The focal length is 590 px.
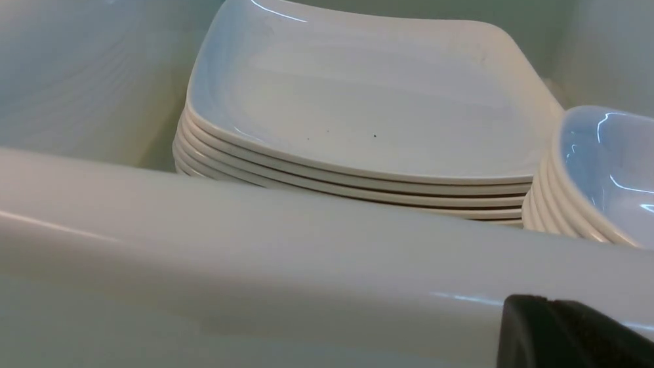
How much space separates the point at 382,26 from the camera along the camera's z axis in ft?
1.578

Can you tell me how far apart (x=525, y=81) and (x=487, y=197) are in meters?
0.162

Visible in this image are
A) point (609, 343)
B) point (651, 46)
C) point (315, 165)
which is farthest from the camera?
point (651, 46)

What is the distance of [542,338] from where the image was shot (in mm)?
97

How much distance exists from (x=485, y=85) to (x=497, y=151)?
94 millimetres

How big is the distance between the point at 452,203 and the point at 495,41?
0.219 m

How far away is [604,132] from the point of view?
0.270 metres

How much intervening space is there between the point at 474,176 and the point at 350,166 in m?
0.064

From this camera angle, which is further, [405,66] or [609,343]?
[405,66]

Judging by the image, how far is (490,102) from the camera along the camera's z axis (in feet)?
1.350

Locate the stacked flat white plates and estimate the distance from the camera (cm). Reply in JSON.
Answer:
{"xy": [365, 108], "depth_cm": 38.5}

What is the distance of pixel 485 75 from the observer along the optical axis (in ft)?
1.454

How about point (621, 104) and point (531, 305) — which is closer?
point (531, 305)

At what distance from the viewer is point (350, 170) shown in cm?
29.7

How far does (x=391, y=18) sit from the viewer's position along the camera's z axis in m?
0.492

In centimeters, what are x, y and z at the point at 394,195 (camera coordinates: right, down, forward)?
(3.4, 0.6, 30.2)

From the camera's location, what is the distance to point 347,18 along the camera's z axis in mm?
483

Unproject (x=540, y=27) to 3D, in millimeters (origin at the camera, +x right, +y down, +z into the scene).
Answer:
(193, -142, 537)
